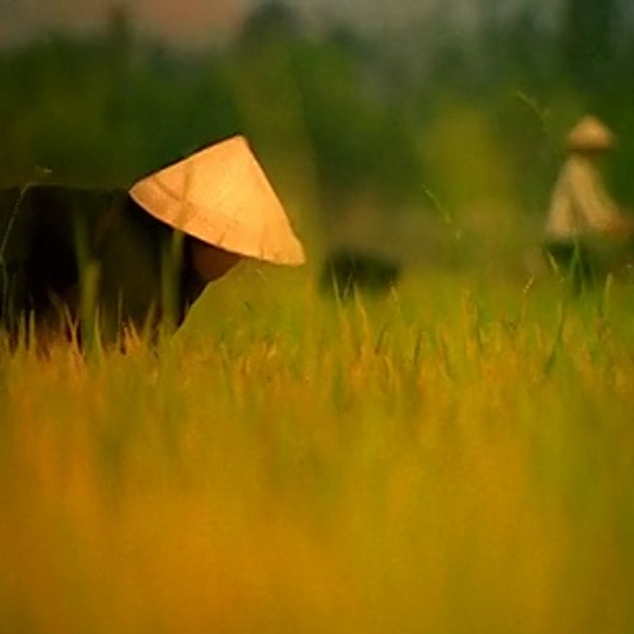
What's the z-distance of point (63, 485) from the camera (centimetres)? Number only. 445.5
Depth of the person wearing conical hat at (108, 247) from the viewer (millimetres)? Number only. 4437
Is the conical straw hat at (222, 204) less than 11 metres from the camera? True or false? True
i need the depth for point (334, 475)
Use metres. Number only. 4.383
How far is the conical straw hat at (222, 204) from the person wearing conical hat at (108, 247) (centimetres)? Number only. 27.9
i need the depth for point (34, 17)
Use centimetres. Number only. 446.6
